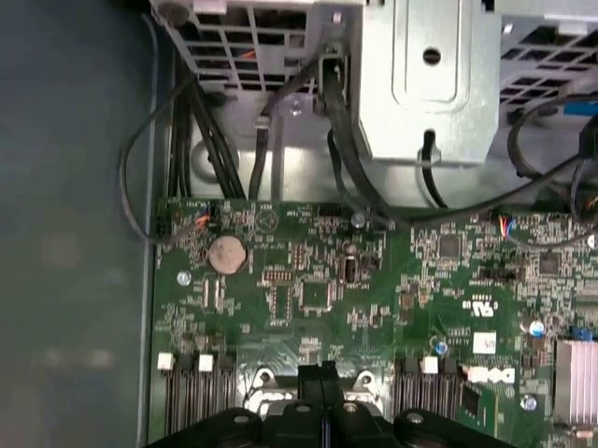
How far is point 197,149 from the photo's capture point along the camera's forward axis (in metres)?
0.219

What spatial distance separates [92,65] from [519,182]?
229 millimetres

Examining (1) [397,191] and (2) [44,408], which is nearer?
(2) [44,408]

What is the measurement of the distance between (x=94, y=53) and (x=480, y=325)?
0.742ft

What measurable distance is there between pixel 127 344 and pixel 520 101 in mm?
247

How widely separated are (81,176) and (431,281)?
176mm

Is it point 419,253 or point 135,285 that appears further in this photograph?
point 419,253

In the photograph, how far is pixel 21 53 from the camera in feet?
0.331

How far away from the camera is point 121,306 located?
0.170 metres

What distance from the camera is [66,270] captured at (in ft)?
0.413

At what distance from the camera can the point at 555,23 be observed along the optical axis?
0.132 metres

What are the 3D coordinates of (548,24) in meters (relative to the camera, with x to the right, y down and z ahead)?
(0.091, -0.074, 0.133)

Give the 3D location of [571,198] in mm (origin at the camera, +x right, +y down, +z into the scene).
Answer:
(150, -16, 201)

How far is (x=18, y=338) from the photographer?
10.3cm

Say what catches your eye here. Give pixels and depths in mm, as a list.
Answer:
- metal drive cage [424, 74]: 124 mm

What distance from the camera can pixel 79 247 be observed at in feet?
0.437

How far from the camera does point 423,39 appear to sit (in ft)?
0.408

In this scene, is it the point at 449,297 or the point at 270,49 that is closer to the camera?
the point at 270,49
